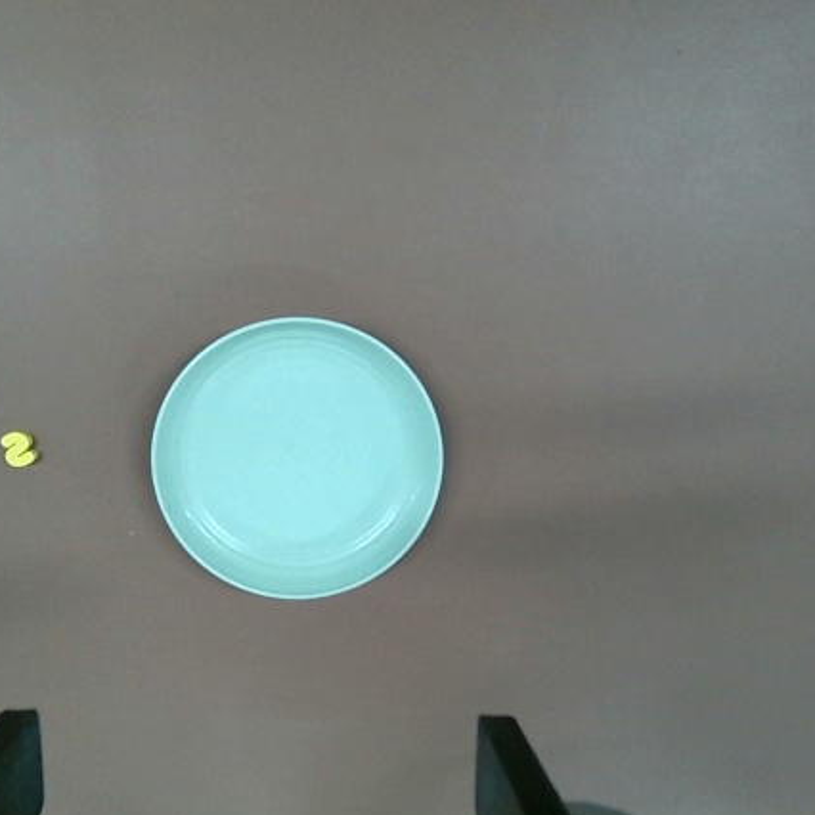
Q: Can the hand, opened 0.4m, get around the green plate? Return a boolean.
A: True
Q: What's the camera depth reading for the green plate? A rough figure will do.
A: 0.52m
